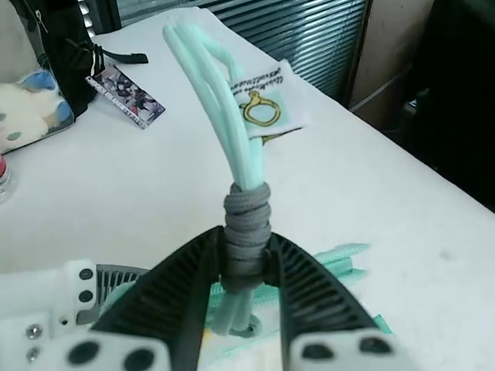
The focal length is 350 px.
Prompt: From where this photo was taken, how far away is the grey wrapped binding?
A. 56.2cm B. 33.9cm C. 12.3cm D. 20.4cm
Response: C

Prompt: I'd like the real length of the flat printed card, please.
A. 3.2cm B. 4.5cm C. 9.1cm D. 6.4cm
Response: C

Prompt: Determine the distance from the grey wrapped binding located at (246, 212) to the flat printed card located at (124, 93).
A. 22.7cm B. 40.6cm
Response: B

